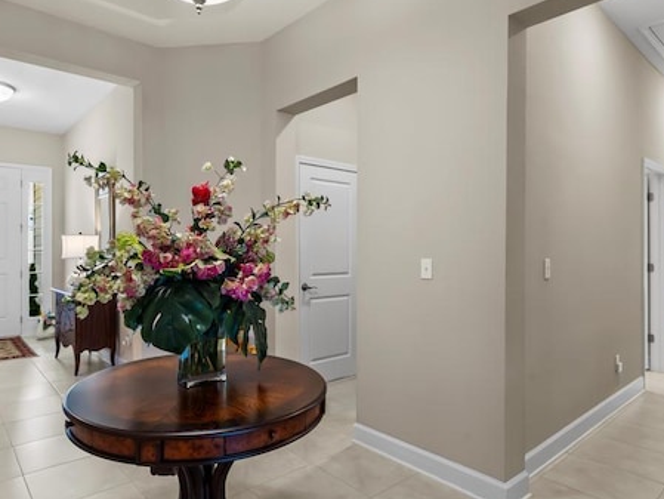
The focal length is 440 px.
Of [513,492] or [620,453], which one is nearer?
[513,492]

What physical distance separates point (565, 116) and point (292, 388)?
8.32 feet

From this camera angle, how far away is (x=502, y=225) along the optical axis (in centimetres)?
221

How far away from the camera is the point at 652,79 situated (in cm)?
444

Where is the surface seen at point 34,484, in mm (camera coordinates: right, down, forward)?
(-1571, 1243, 2174)

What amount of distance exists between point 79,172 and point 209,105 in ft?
9.74

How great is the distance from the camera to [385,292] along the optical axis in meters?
2.71

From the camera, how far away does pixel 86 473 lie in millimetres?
2321

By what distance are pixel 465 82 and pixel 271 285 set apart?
5.03ft

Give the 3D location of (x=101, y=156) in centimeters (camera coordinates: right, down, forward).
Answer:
(-262, -106, 474)

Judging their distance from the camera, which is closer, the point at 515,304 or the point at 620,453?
the point at 515,304

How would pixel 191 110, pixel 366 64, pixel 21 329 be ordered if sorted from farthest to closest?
pixel 21 329 → pixel 191 110 → pixel 366 64

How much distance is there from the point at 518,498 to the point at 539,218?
4.85 feet

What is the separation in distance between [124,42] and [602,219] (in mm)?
3886

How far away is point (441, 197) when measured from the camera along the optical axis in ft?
7.99

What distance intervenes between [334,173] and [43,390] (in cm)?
325

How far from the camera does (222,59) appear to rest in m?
3.58

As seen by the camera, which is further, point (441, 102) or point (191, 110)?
point (191, 110)

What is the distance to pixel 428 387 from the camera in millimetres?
2498

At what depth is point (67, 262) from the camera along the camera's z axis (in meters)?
5.68

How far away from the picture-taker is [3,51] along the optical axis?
2735 millimetres

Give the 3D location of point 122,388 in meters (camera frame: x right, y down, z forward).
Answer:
(-0.75, 0.49, 1.49)

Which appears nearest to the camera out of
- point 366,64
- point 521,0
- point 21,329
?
point 521,0
